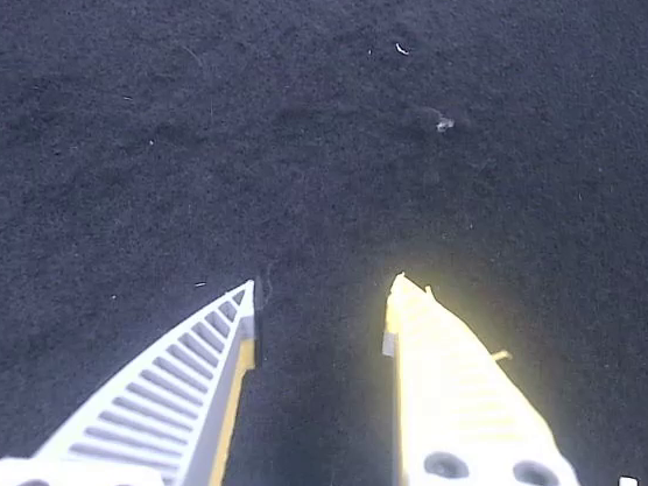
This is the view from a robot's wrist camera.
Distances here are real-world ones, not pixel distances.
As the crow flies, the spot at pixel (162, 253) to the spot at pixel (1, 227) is 4.9 centimeters.
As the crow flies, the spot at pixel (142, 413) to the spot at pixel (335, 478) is 9.4 centimeters.
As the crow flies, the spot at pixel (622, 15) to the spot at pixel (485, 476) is 30.1 centimeters.
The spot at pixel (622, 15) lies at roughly 29.0 centimeters from the camera.
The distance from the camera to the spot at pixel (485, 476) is 7.6 centimeters.
